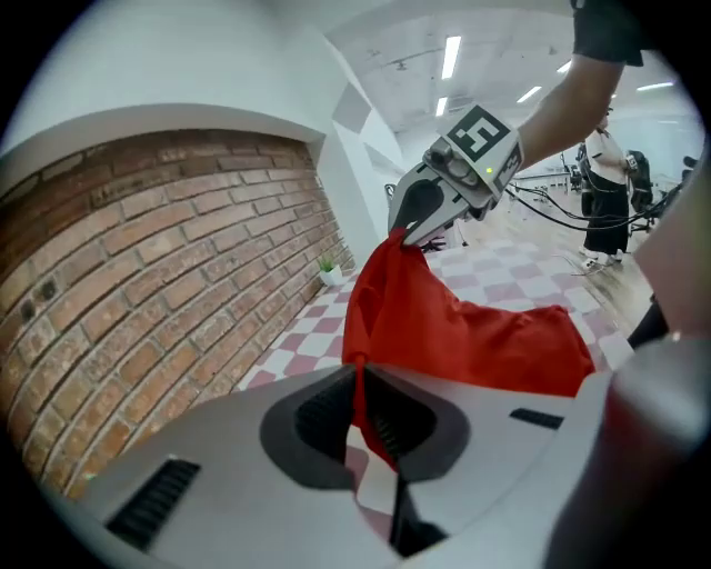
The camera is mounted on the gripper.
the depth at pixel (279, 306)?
52.5 cm
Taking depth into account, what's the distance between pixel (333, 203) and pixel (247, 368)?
85.4 cm
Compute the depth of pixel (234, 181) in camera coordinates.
41.5 cm
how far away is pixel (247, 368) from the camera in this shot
38.7 cm
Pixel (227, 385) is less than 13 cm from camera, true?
no
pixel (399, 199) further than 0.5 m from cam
no
